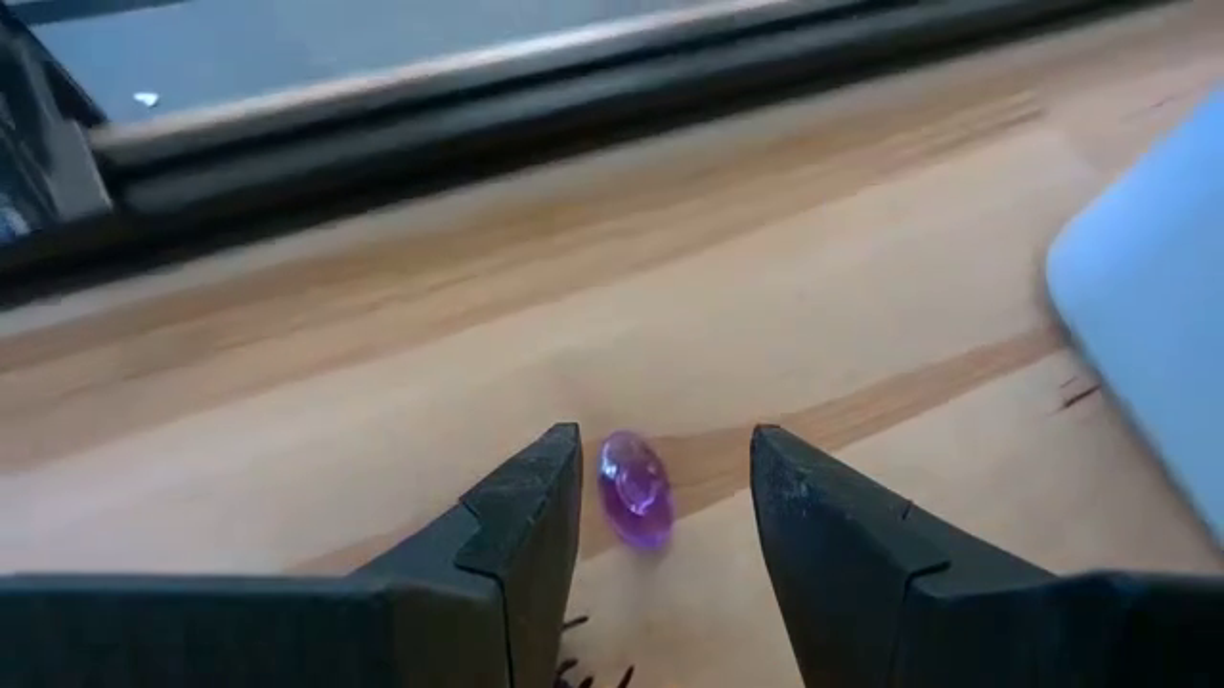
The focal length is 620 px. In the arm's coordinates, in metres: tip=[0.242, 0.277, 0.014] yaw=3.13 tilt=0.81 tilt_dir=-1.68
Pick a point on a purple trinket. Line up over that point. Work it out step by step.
Purple trinket: at (635, 490)
Where the gripper would land: (653, 488)
Offset right in the picture ≈ -0.004 m
Offset up in the picture ≈ 0.000 m
Picture right, in the arm's axes = (cos(yaw), sin(yaw)) = (cos(3.13), sin(3.13)) = (-1.000, 0.012)
Picture up, in the arm's axes = (-sin(yaw), cos(yaw)) = (-0.012, -1.000)
Move = offset right × picture right + offset up × picture up = -0.004 × (-1.000, 0.012) + 0.000 × (-0.012, -1.000) = (0.004, 0.000) m
New position = tip + move = (0.242, 0.277) + (0.004, 0.000) = (0.246, 0.277) m
Length of the move = √(0.004² + 0.000²) = 0.004 m
Lined up before moving (within 0.02 m)? 0.004 < 0.02, so yes
